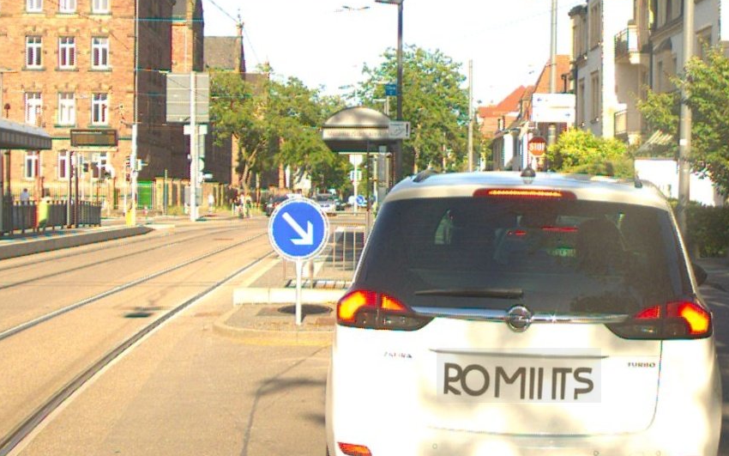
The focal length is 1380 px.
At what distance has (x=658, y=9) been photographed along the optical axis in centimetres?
6182

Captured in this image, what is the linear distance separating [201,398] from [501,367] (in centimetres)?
510

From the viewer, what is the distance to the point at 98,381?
11568 millimetres

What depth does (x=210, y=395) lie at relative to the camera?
1079cm

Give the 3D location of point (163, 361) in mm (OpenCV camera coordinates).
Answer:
(-1845, 1172, 12945)

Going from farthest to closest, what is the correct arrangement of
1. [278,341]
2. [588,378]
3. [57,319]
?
[57,319], [278,341], [588,378]

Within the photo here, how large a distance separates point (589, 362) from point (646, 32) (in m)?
61.6

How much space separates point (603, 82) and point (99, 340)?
54.0 metres

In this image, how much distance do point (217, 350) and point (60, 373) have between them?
190 cm

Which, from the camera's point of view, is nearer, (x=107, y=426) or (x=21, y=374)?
(x=107, y=426)

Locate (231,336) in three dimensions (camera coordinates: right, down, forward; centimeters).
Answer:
(-140, 109, 1482)

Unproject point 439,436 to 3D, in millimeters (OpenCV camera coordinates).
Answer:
(313, 828, 5781)

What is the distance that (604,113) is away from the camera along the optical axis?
66331 mm

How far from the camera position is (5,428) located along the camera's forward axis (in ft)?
30.6

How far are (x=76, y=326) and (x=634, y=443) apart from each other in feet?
38.0

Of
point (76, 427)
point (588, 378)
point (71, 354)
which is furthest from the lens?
point (71, 354)

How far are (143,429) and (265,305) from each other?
27.4 feet

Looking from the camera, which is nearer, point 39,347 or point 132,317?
point 39,347

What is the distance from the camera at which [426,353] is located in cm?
588

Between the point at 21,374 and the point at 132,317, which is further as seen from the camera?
the point at 132,317

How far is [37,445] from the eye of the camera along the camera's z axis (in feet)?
28.5

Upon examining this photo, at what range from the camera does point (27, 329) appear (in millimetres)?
16455

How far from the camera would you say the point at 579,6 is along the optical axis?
244 feet
